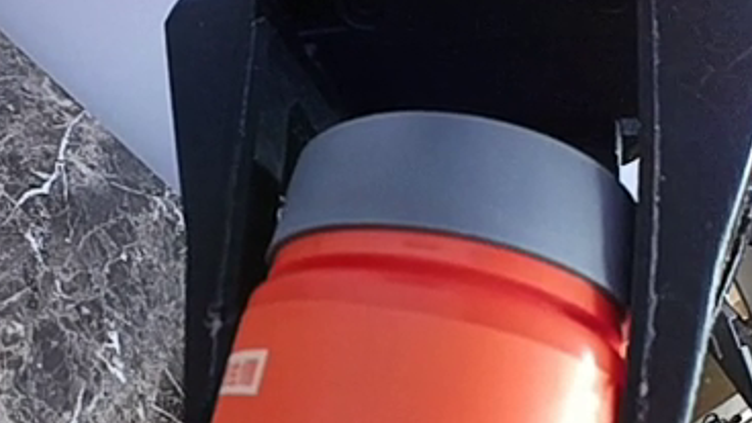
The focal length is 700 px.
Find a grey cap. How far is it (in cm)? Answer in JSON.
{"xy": [462, 186], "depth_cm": 7.5}
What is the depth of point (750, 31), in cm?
7.5
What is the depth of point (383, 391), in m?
0.071
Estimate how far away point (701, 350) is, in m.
0.073
